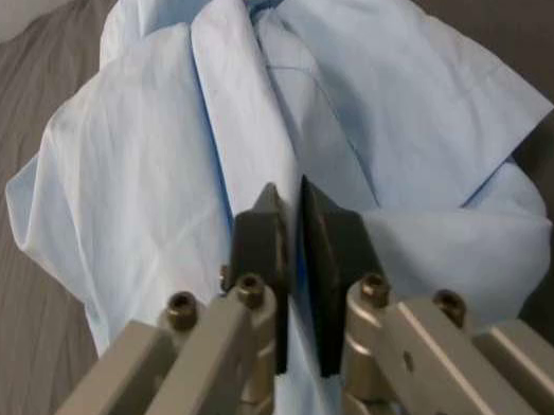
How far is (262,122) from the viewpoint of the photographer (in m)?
0.151

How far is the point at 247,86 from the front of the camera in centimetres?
15.9

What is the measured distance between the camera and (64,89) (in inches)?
20.51

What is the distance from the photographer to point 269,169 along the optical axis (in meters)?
0.145

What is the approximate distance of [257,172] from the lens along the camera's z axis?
0.491 feet

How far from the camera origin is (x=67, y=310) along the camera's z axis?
0.359 m
